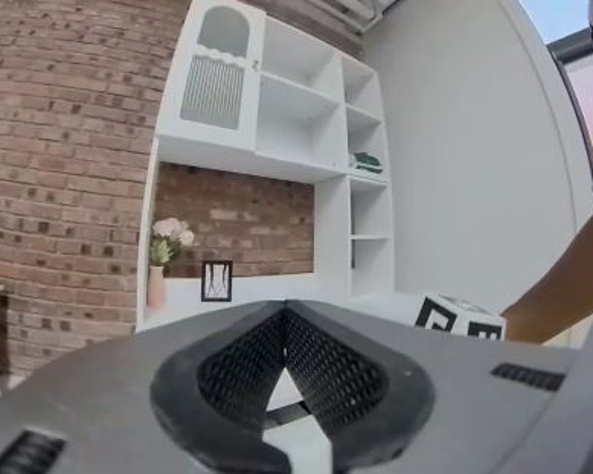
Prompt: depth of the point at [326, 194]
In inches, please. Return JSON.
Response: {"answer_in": 40.8}

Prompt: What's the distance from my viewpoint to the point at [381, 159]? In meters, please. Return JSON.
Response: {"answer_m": 1.088}

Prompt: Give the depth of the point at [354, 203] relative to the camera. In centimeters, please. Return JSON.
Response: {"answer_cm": 128.3}

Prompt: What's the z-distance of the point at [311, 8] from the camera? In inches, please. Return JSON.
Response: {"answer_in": 44.9}

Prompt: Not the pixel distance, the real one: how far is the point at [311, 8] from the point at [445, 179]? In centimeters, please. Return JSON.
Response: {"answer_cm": 150.5}

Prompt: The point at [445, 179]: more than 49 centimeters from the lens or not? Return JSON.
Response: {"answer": true}

